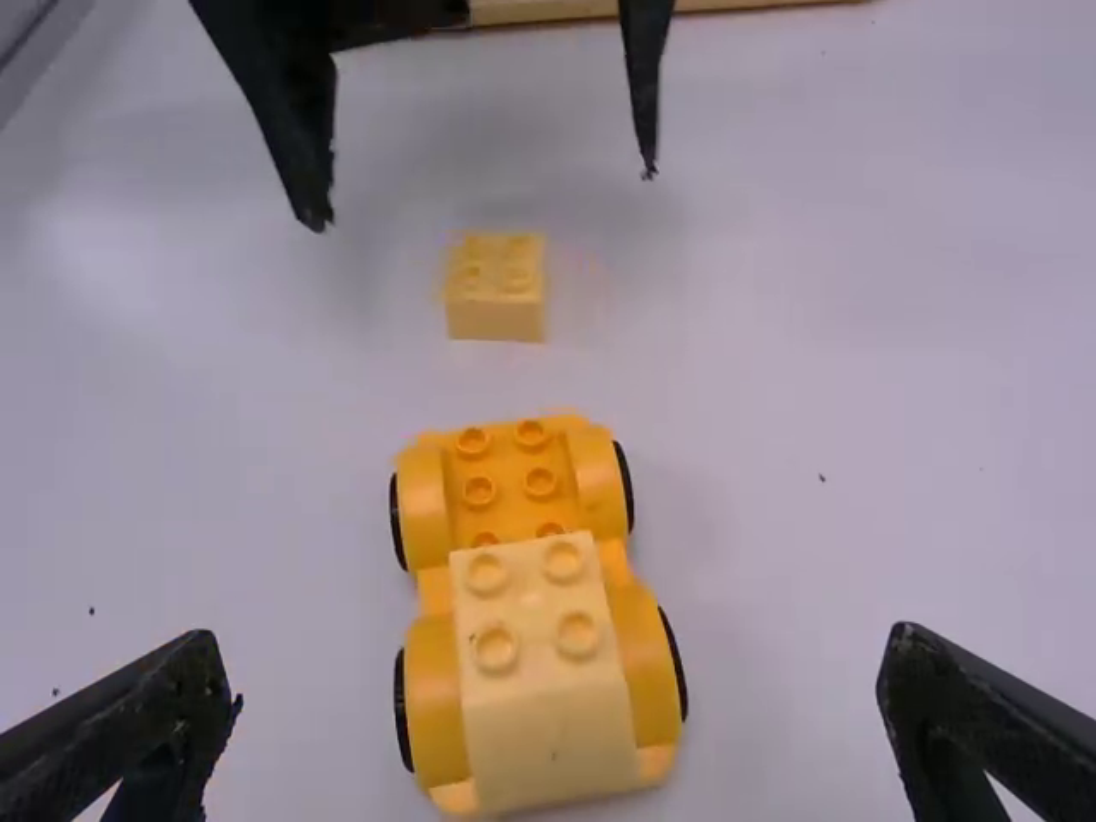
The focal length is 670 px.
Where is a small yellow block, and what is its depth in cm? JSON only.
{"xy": [497, 269], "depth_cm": 23.0}
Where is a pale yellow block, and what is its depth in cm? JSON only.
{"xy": [545, 706], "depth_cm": 12.7}
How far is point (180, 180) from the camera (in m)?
0.306
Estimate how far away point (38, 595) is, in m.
0.182
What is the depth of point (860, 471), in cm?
20.2
